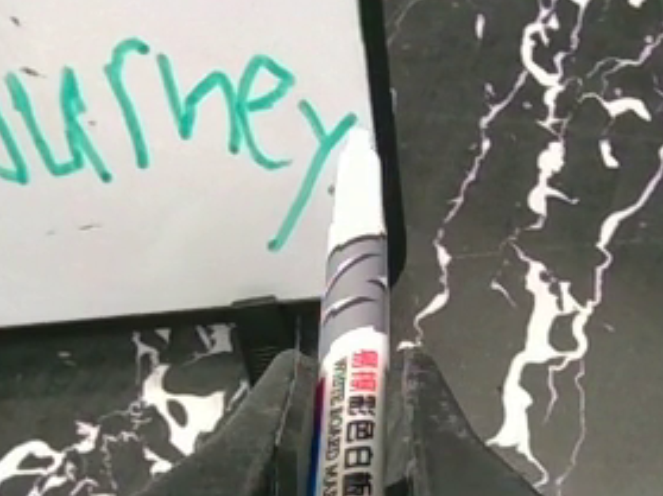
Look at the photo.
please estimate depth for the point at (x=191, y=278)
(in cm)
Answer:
30.0 cm
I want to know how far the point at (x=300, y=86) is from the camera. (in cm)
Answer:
27.0 cm
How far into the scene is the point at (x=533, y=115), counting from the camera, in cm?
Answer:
35.7 cm
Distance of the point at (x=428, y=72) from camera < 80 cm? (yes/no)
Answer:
yes
